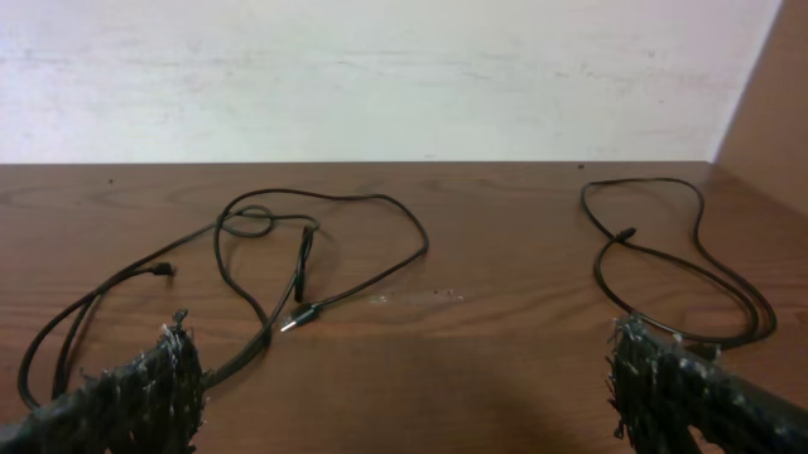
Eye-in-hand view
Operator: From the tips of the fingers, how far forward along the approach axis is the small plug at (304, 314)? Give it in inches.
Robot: 8.0
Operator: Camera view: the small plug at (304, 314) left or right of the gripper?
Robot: left
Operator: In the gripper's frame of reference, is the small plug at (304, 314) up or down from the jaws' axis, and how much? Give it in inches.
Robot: 5.3 down
